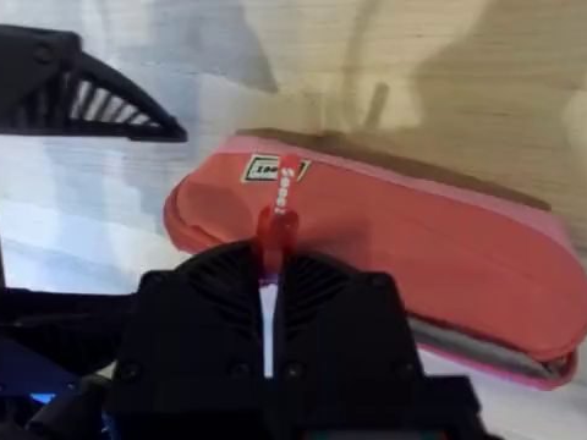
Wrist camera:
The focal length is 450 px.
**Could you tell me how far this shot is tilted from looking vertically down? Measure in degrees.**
31

